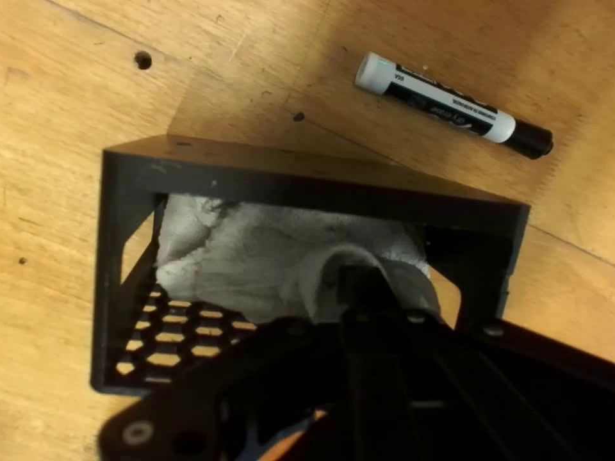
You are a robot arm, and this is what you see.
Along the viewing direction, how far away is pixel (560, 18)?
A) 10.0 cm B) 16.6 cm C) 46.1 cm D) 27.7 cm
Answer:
D) 27.7 cm
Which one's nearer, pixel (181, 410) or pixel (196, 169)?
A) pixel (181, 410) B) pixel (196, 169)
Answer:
A) pixel (181, 410)
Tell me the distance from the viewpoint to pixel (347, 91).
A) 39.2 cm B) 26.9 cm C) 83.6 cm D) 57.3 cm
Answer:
B) 26.9 cm
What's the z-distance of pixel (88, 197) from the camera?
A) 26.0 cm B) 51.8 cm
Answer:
A) 26.0 cm
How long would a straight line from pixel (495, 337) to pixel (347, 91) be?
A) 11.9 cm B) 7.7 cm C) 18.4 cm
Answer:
C) 18.4 cm
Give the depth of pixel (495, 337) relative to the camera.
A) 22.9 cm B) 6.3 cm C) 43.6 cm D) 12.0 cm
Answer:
D) 12.0 cm
